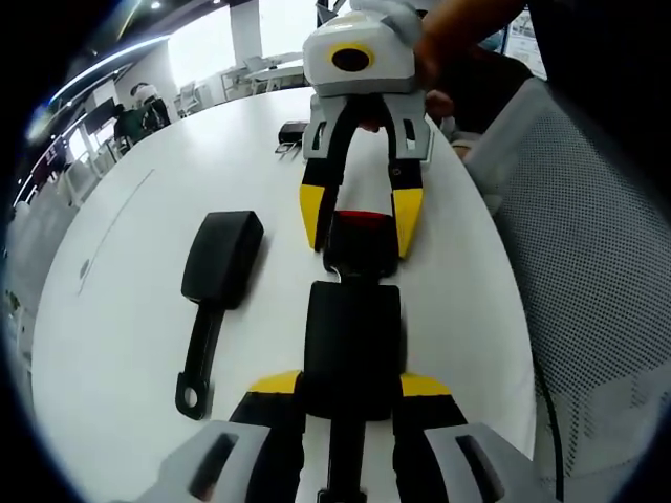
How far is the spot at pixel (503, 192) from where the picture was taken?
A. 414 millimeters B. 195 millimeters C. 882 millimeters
B
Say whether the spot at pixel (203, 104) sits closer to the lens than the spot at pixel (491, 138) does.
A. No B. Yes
A
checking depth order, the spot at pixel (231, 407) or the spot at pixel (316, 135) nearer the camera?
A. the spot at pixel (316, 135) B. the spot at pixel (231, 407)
B
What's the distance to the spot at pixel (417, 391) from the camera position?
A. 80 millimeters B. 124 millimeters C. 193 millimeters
A
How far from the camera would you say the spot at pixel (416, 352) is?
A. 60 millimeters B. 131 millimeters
B
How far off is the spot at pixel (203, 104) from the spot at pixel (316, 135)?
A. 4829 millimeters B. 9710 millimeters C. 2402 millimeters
A
